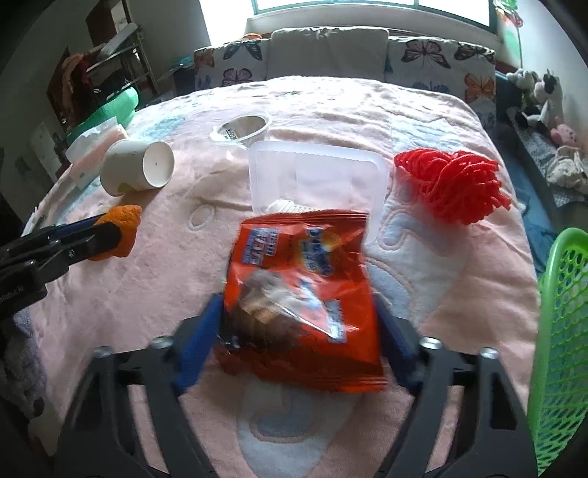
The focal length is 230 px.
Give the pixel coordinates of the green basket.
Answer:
[562,331]

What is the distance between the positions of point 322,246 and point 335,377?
0.239 ft

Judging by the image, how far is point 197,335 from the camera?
0.254ft

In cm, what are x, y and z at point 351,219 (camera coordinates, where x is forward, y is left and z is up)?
(13.9, -3.4, 1.1)

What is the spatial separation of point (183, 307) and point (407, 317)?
139 millimetres

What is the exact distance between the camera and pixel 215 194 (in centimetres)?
19.4

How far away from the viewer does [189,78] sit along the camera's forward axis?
3.672ft

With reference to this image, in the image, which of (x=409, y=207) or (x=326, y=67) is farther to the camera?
(x=326, y=67)

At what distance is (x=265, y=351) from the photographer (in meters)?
0.096

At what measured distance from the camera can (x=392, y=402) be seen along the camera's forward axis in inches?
3.33

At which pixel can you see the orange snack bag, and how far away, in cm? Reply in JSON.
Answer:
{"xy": [304, 290], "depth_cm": 11.5}

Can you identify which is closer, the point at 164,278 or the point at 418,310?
the point at 418,310

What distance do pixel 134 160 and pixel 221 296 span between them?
0.184 m

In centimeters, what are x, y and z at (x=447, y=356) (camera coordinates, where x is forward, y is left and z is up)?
(6.0, -5.5, -4.4)

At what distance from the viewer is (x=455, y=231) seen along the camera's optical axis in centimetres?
13.6

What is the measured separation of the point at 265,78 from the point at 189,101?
703 millimetres

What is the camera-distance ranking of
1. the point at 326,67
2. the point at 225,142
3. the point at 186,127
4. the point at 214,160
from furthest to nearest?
the point at 326,67 → the point at 186,127 → the point at 214,160 → the point at 225,142

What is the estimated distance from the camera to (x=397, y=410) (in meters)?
0.081

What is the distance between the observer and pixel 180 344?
7.0cm
